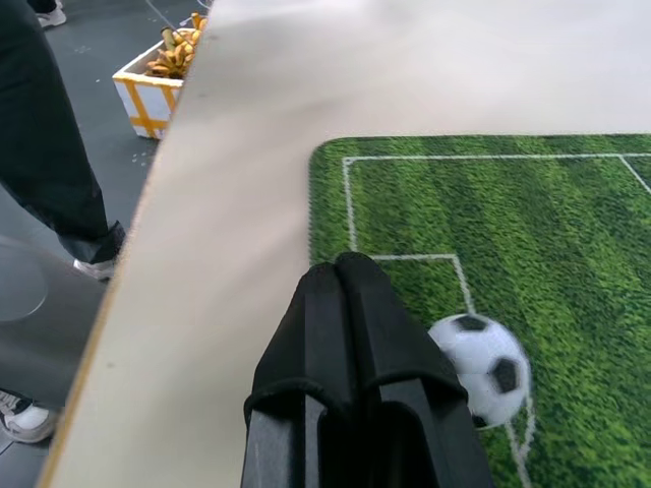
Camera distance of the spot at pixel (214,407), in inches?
3.7 inches.

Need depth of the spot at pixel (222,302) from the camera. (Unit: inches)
4.5 inches.

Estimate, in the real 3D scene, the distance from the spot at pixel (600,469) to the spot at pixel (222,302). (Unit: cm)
9.7 centimetres.

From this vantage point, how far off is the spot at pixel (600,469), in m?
0.083 metres.

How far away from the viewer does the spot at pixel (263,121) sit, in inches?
6.9 inches.

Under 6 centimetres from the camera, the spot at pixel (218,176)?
Nope.

